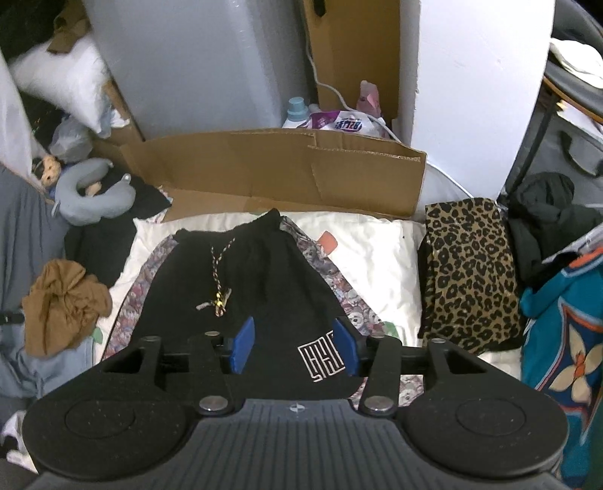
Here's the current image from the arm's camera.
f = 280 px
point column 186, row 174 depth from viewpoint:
79.0 cm
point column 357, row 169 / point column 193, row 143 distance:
43.5 cm
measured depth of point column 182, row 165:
75.9 cm
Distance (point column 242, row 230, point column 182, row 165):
31.5 cm
